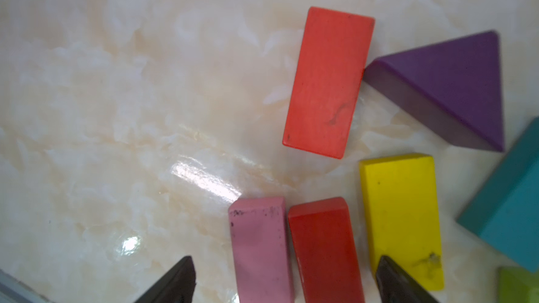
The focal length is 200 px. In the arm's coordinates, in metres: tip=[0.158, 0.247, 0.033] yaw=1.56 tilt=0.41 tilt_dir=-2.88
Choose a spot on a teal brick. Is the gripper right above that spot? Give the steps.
Teal brick: pixel (527, 207)
Spot straight below the gripper: (289, 256)
Error right in the image ≈ 0.108 m
Error up in the image ≈ 0.028 m
Image right, in the arm's axes = (cos(yaw), sin(yaw)) = (cos(1.56), sin(1.56)) = (0.011, 1.000)
Image up, in the arm's axes = (-sin(yaw), cos(yaw)) = (-1.000, 0.011)
Move = error right × image right + error up × image up = 0.108 × (0.011, 1.000) + 0.028 × (-1.000, 0.011) = (-0.027, 0.108) m
Target = tip + move = (0.158, 0.247) + (-0.027, 0.108) = (0.131, 0.355) m
Length of the move = √((-0.027)² + 0.108²) = 0.111 m
Lined up (within 0.02 m)? 0.111 ≥ 0.02, so no
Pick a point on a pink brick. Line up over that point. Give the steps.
Pink brick: pixel (256, 215)
Spot straight below the gripper: (289, 256)
Error right in the image ≈ -0.017 m
Error up in the image ≈ 0.021 m
Image right, in the arm's axes = (cos(yaw), sin(yaw)) = (cos(1.56), sin(1.56)) = (0.011, 1.000)
Image up, in the arm's axes = (-sin(yaw), cos(yaw)) = (-1.000, 0.011)
Move = error right × image right + error up × image up = -0.017 × (0.011, 1.000) + 0.021 × (-1.000, 0.011) = (-0.021, -0.017) m
Target = tip + move = (0.158, 0.247) + (-0.021, -0.017) = (0.137, 0.230) m
Length of the move = √((-0.021)² + (-0.017)²) = 0.027 m
Already lined up (within 0.02 m)? 0.027 ≥ 0.02, so no
